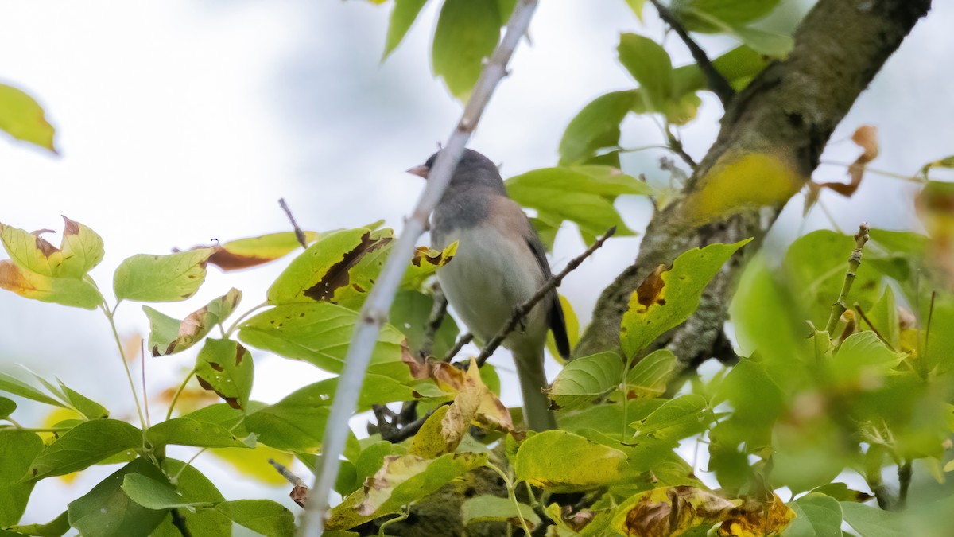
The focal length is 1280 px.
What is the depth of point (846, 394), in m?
0.378
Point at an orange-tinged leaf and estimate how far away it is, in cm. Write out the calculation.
Pixel: (671, 294)
Edges: (620, 343), (750, 239)
Apparent span = sqrt((750 - 620)^2 + (343 - 239)^2) = 166 px
Real span: about 7.7 cm
Depth = focal length * real span / apparent span = 1280 * 7.7 / 166 = 59.4 cm
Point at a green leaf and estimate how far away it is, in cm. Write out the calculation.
Pixel: (314, 412)
Edges: (251, 431), (409, 387)
Apparent span = sqrt((409 - 251)^2 + (431 - 387)^2) = 164 px
Real span: about 7.7 cm
Depth = focal length * real span / apparent span = 1280 * 7.7 / 164 = 60.1 cm
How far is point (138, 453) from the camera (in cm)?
59.7
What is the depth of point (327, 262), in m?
0.597
